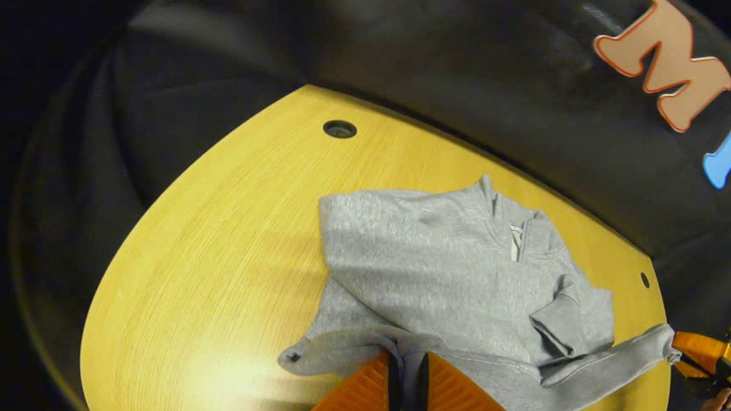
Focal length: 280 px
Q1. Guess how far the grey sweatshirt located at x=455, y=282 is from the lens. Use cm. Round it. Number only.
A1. 24

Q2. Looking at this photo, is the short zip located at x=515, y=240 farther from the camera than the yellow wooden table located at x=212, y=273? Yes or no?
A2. yes

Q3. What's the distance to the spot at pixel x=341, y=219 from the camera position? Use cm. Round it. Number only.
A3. 25

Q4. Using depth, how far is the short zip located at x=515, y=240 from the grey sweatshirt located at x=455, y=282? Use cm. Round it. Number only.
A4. 15

